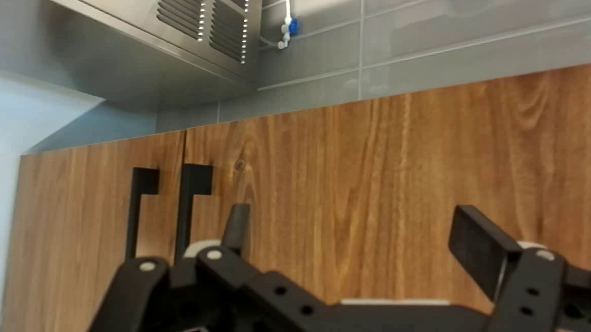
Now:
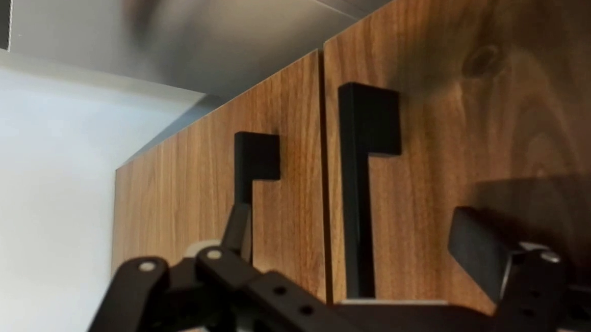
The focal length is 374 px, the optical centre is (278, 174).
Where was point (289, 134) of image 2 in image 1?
[165, 170]
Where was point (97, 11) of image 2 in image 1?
[30, 43]
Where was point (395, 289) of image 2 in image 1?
hidden
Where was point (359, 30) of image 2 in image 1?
[202, 130]
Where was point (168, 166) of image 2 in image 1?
[78, 166]
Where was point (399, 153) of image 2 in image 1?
[209, 194]
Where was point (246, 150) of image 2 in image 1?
[139, 178]
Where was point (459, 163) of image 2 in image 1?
[228, 203]
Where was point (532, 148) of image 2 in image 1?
[247, 202]
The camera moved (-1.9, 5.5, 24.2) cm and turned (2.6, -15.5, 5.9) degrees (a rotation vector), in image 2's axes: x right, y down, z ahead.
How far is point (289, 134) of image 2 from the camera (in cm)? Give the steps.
Same point in image 1: (165, 170)
Lens distortion: small
Without the rotation = (165, 170) rotated by (-2.6, 15.5, -5.9) degrees = (270, 193)
Parallax in y = 193 - 134 = 59 px
Pixels from centre = 193 - 174 = 19 px
Depth = (focal length × move down - pixels from centre × move ahead) / parallax = (374 × 5.5 - 19 × 24.2) / 59 = (2057 - 459.8) / 59 = 1597.2 / 59 = 27.1 cm
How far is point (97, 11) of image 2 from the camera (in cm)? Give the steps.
Same point in image 1: (30, 43)
Lens distortion: small
Without the rotation = (30, 43) rotated by (-2.6, 15.5, -5.9) degrees = (149, 95)
Parallax in y = 95 - 11 = 84 px
Pixels from centre = 95 - 174 = -79 px
Depth = (focal length × move down - pixels from centre × move ahead) / parallax = (374 × 5.5 - (-79) × 24.2) / 84 = (2057 - (-1911.8)) / 84 = 3968.8 / 84 = 47.2 cm
